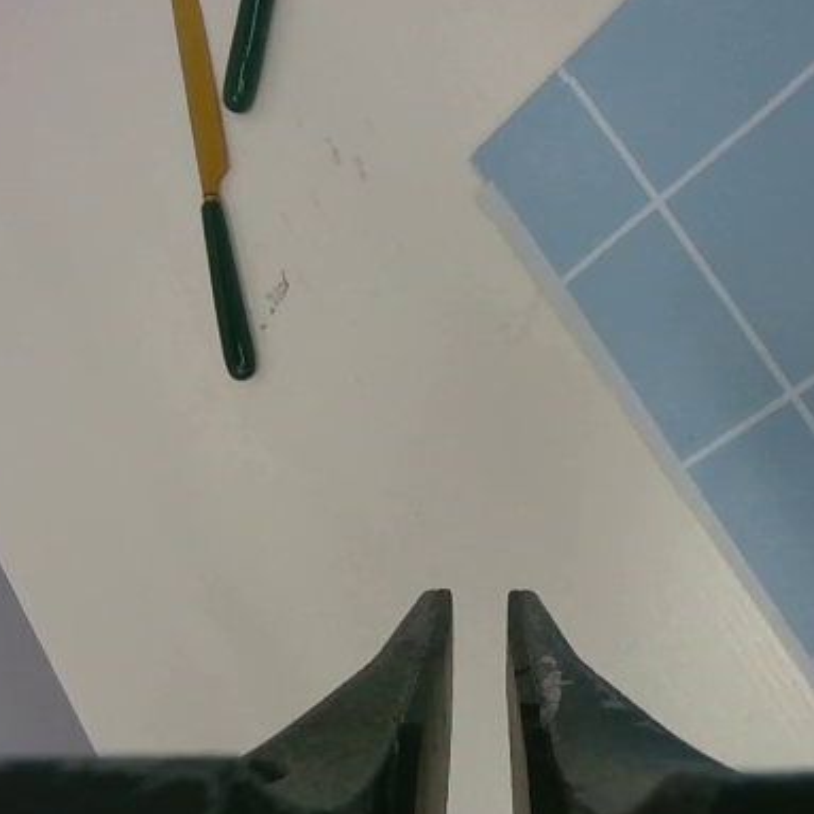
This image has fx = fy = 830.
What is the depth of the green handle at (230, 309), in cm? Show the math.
Real span ≈ 8.5 cm
Edges: (211, 196), (243, 380)
Apparent span = √((243 − 211)² + (380 − 196)²) = 187 px
Depth = focal length × real span ÷ apparent span = 830 × 8.5 ÷ 187 = 37.7 cm
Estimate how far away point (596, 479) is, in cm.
31.4
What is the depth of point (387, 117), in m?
0.336
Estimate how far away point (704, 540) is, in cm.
29.8
